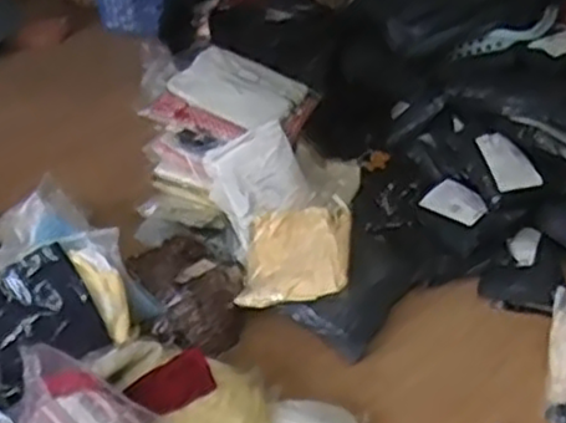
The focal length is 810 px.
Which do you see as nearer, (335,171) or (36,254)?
(36,254)

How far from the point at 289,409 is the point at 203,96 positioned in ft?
2.304

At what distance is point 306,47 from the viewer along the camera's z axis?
6.254ft

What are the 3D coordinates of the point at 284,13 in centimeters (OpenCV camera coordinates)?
(0.3, -46.6, 193.9)

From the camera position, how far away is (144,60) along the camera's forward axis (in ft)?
7.271

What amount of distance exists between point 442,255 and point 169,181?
0.598m

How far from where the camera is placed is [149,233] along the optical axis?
5.766 feet

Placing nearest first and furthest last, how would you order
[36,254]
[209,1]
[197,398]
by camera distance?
[197,398], [36,254], [209,1]

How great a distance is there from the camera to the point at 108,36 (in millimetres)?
2369

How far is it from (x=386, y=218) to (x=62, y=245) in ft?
2.280

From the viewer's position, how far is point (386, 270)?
161.8 centimetres

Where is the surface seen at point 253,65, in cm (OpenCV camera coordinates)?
(-6.6, -32.4, 182.5)

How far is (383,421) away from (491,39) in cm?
107.4

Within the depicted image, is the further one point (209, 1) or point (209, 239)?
point (209, 1)

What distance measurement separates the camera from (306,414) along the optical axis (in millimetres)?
1350

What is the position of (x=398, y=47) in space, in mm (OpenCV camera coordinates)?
(293, -414, 2079)

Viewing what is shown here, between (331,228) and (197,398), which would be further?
(331,228)

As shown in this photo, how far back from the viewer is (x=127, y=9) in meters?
2.462

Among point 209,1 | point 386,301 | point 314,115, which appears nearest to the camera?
point 386,301

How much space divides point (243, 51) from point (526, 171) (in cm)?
68.9

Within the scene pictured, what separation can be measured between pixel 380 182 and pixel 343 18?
420 millimetres

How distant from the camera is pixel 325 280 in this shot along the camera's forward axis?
1.504 meters

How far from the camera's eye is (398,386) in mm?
1516
